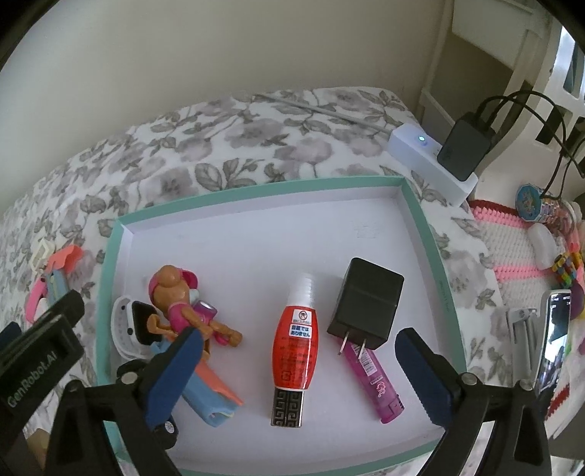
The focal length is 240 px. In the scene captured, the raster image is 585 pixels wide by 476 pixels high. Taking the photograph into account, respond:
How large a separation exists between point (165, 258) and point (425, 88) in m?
0.536

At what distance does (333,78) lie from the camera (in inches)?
14.32

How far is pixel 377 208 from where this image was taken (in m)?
0.216

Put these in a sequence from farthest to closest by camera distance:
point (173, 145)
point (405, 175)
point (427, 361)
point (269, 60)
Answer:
point (269, 60), point (173, 145), point (405, 175), point (427, 361)

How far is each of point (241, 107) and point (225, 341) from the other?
1.069 ft

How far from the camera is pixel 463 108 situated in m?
0.295

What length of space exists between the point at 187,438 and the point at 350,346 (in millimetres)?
154

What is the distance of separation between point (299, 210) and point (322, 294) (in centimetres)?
8.0

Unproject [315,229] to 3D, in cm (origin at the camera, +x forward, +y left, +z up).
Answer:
(20.7, -2.0, 0.7)

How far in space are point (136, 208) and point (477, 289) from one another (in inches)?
15.08

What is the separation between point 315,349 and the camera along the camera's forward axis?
13.3 cm

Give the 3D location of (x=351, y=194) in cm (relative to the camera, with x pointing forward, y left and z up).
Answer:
(21.6, -5.5, 4.2)

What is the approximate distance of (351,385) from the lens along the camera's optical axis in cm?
14.5

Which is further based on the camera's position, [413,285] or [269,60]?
[269,60]

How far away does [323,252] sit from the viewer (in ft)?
0.648

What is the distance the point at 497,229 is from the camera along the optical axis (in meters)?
0.221

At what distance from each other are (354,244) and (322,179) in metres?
0.063

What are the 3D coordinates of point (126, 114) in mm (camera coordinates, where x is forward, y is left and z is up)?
(340, 332, 258)

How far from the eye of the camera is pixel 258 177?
0.240 metres

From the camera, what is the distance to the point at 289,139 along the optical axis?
0.273 m

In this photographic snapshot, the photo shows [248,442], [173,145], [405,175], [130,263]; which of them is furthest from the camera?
[173,145]

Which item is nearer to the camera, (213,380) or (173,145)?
(213,380)

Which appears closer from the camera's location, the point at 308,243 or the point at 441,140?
the point at 308,243
